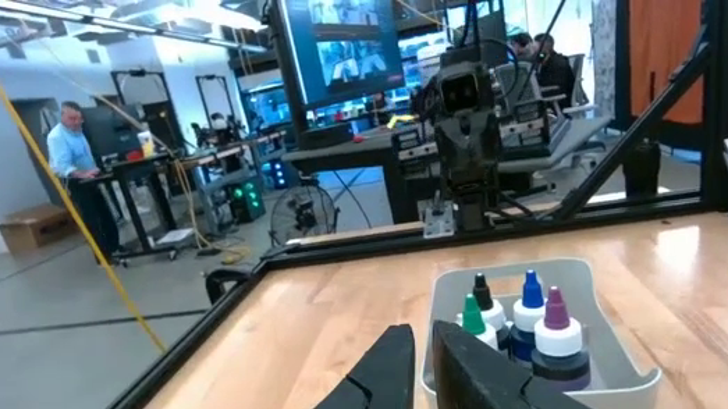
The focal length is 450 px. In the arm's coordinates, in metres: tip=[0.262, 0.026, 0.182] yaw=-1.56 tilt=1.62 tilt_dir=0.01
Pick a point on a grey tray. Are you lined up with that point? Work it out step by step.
Grey tray: at (618, 395)
Going straight down, the gripper lands: below the image
Gap right in the image ≈ 0.102 m
Gap up in the image ≈ 0.114 m
Image right, in the arm's axes = (cos(yaw), sin(yaw)) = (cos(-1.56), sin(-1.56)) = (0.011, -1.000)
Image up, in the arm's axes = (-sin(yaw), cos(yaw)) = (1.000, 0.011)
Move = gap right × image right + gap up × image up = 0.102 × (0.011, -1.000) + 0.114 × (1.000, 0.011) = (0.115, -0.101) m
Target = tip + move = (0.262, 0.026) + (0.115, -0.101) = (0.377, -0.075) m
Distance to move = √(0.115² + (-0.101)²) = 0.153 m
Lined up (within 0.02 m)? 0.153 ≥ 0.02, so no
